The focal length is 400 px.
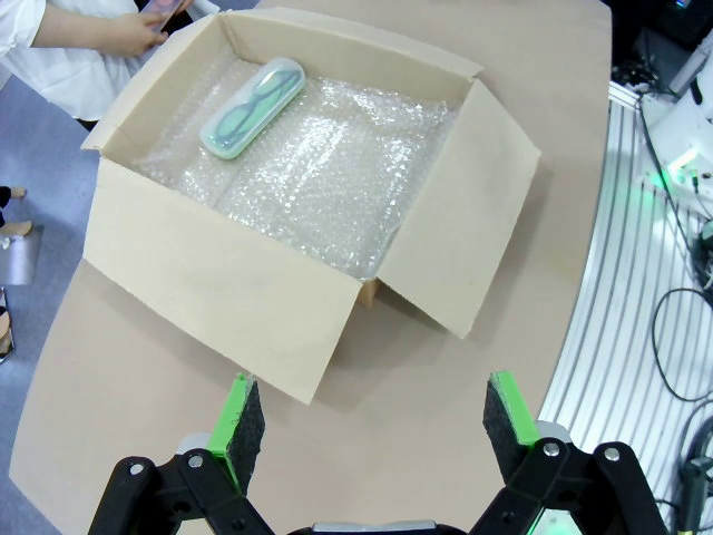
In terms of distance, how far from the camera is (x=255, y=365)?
1.215ft

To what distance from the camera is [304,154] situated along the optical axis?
470mm

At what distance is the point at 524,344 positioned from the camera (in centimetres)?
40.6

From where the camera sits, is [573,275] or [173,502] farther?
[573,275]

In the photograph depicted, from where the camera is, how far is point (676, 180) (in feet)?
1.950

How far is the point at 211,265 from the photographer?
365 mm

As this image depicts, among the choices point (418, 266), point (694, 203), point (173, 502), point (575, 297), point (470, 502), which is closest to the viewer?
point (173, 502)

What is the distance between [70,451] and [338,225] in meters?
0.452

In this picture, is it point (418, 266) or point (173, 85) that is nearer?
point (418, 266)

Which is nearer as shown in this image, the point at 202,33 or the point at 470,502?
the point at 470,502

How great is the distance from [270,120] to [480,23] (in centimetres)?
37.5

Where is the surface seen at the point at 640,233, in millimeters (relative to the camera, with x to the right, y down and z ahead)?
(492, -69, 577)

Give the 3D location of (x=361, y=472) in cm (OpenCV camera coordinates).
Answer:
(0.6, 20.3, 38.0)

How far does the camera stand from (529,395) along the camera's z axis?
15.40 inches

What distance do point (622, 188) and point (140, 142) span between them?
76.5cm

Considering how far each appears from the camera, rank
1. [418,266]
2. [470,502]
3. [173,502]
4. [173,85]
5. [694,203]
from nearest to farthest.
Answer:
[173,502]
[418,266]
[470,502]
[173,85]
[694,203]

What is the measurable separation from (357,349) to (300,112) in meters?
0.304

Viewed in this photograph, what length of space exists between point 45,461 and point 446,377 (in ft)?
1.768

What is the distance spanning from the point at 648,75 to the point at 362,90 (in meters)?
1.802

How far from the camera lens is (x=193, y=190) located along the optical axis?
0.468m

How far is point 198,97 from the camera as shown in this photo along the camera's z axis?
1.604ft

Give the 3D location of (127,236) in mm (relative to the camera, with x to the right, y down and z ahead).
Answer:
(-249, -40, 391)

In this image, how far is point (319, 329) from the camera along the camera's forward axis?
344 millimetres
